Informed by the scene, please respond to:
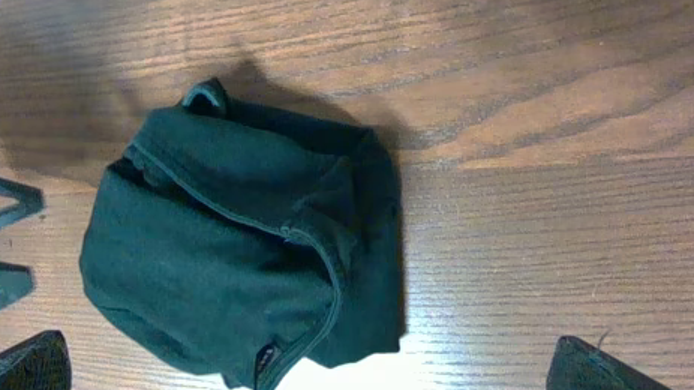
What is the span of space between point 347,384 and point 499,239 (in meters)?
0.124

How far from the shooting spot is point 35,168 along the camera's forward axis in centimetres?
35.1

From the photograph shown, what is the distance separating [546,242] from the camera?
266 mm

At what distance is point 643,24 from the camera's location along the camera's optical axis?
0.254 meters

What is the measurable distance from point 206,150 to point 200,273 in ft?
0.210

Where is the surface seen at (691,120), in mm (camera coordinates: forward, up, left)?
(249, 36, -168)

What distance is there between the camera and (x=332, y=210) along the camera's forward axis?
0.245m

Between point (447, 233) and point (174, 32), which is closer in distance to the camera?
point (447, 233)

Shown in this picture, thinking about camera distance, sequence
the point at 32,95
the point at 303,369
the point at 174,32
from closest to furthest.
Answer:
the point at 303,369 < the point at 174,32 < the point at 32,95

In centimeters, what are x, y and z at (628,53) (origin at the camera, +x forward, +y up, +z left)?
(25.5, 7.2, -14.2)

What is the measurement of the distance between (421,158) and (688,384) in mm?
172

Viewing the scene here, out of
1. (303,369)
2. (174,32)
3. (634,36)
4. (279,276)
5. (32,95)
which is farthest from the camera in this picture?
(32,95)

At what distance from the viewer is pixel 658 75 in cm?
25.2

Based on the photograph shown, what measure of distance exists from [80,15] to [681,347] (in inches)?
16.69

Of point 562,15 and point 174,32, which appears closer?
point 562,15

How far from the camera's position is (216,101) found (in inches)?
10.99

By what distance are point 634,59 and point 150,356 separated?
0.341 meters

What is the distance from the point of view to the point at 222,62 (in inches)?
12.27

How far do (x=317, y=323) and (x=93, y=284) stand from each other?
0.397ft

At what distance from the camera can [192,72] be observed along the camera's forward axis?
31.7 cm

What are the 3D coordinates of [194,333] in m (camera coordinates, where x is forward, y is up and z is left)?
(0.249, -0.073, 0.080)

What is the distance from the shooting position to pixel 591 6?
10.21 inches
